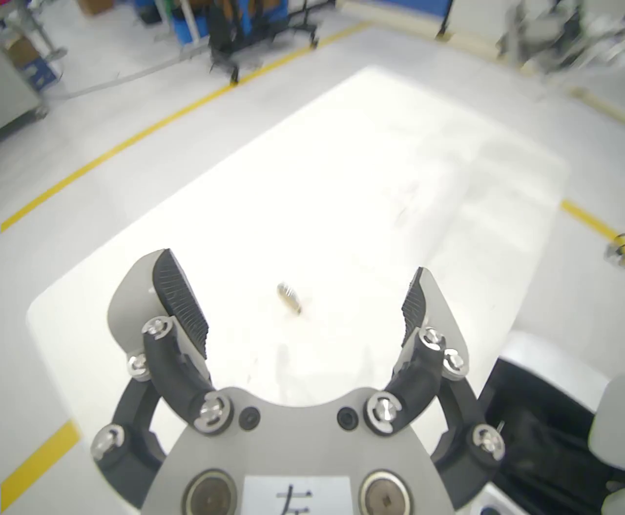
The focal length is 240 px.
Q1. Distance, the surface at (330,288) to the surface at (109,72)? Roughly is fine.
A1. 3.29m

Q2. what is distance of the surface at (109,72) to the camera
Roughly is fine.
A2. 2.14m

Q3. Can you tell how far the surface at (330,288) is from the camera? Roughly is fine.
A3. 0.36m

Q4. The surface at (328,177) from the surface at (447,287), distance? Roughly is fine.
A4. 0.29m

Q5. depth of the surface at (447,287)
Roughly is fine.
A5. 0.37m

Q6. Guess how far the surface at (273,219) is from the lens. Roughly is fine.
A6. 0.42m

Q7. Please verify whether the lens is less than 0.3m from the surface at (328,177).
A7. no

